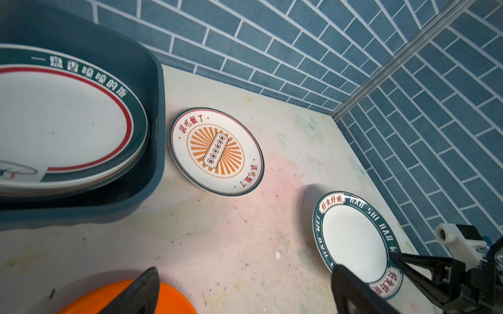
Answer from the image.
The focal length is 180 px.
Prompt: The gripper must shift which way to line up with the teal-and-red-rimmed plate at (x=74, y=117), left or right?
Response: Left

Prompt: To point the jaws dead-on at the plastic bin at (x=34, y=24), how much should they move horizontally and vertically in the end effector's frame? Roughly is fine.
Response: 25 centimetres left; 14 centimetres up

Prompt: how far do I still have to push forward to be even with the plastic bin
Roughly is fine.
Response: 21 centimetres

Prompt: how much further forward from fingertips to the teal-and-red-rimmed plate at (x=74, y=117)
Roughly is fine.
Response: 16 centimetres

